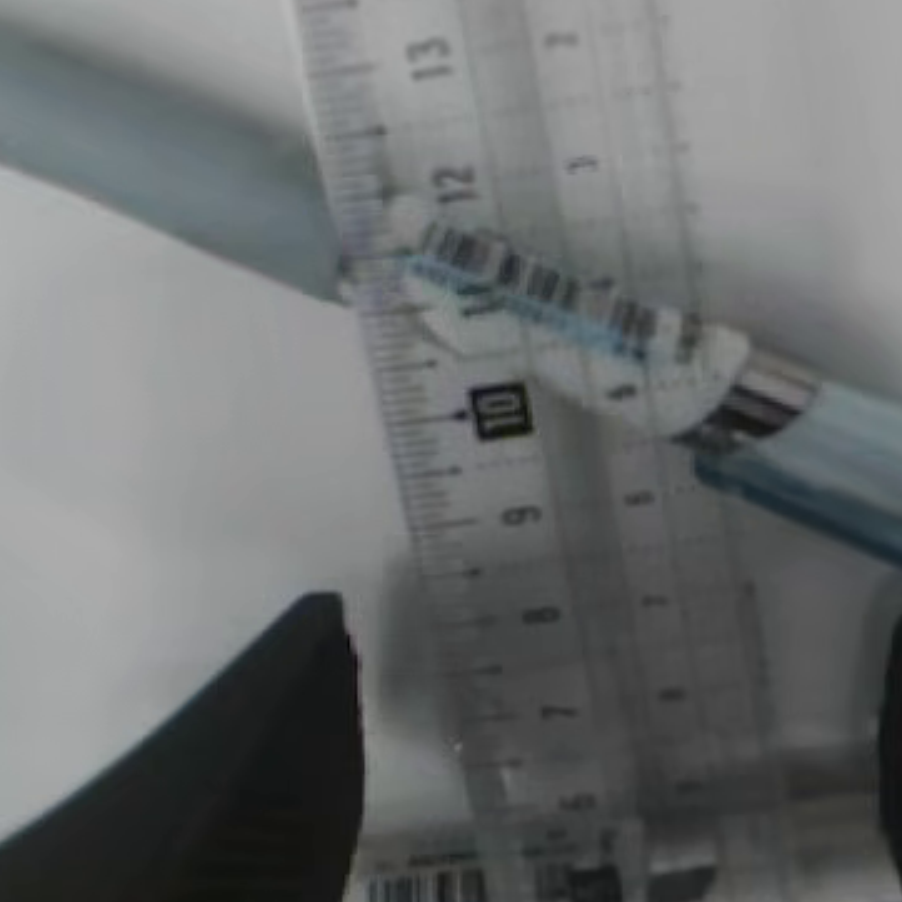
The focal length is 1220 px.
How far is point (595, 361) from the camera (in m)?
0.107
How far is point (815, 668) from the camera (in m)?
0.125
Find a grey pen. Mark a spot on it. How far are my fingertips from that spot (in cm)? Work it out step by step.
Where the fingertips would meet: at (615, 625), depth ≈ 12.1 cm
Grey pen: at (198, 171), depth ≈ 10.3 cm
Forward = object depth - fingertip depth = 10.3 - 12.1 = -1.8 cm
Right of the fingertips ≈ -3.5 cm
Down from the fingertips ≈ -4.2 cm
Distance = sqrt(forward^2 + right^2 + down^2) = sqrt((-1.8)^2 + (-3.5)^2 + (-4.2)^2) = 5.8 cm
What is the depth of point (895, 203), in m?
0.112
